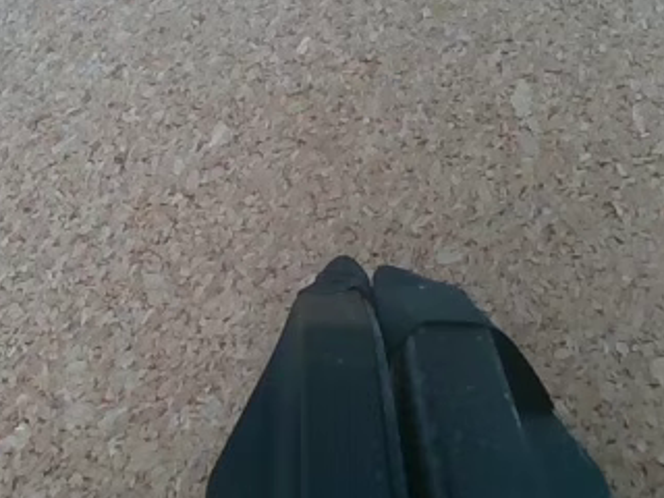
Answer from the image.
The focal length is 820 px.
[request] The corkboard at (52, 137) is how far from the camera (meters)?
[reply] 0.140
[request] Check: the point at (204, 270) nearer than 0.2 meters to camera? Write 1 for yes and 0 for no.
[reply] 1
